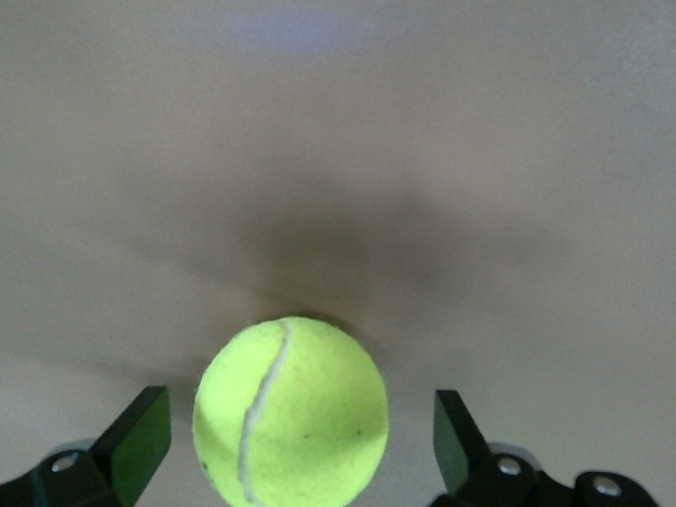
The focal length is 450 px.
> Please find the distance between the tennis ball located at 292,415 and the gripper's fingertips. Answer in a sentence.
The separation between the fingertips and the tennis ball located at 292,415 measures 2.0 centimeters.
